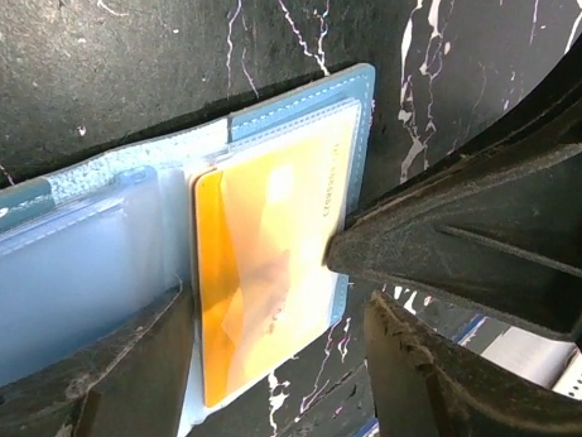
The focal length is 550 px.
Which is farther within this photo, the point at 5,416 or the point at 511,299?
the point at 511,299

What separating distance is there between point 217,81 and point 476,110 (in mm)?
143

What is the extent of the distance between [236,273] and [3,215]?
66 millimetres

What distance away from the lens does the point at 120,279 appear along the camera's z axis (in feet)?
0.42

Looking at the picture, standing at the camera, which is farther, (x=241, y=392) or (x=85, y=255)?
(x=241, y=392)

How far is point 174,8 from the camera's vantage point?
4.41 inches

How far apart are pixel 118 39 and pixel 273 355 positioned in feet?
0.39

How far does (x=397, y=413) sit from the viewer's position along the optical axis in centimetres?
10.5

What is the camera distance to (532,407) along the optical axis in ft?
0.23

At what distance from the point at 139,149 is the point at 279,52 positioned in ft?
0.15

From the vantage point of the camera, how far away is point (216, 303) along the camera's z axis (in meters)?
0.15

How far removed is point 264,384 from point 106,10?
0.15 m

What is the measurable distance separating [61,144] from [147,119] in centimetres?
2.0

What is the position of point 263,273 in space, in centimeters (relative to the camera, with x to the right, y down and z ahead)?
(-0.8, 1.6, 16.1)

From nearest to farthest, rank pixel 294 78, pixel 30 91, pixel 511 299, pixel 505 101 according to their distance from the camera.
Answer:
pixel 30 91 < pixel 294 78 < pixel 511 299 < pixel 505 101

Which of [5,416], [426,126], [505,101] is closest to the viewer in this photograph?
[5,416]

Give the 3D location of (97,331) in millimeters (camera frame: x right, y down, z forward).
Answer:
(-46, 27, 128)

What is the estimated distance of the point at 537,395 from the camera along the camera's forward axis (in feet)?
0.25

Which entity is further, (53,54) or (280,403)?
(280,403)

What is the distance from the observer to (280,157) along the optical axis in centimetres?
14.6

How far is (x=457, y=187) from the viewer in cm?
16.0

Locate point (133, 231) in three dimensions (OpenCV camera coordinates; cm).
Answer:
(-3.6, 0.3, 12.6)

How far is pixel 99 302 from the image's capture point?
0.412ft
